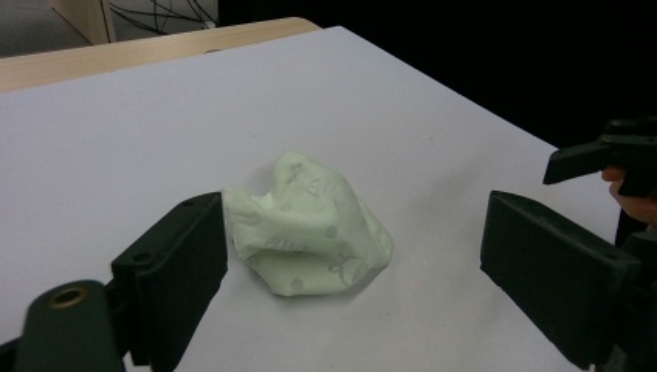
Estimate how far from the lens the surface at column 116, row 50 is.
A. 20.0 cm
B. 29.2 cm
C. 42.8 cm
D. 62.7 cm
C
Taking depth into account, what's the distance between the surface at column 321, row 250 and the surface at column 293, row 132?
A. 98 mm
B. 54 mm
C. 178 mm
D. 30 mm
C
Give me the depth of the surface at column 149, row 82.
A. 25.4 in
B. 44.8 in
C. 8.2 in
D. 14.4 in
D
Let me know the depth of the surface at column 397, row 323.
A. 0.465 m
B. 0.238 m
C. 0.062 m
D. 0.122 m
B
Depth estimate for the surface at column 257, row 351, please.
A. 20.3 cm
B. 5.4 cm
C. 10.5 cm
A
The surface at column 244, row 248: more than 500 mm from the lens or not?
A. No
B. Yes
A
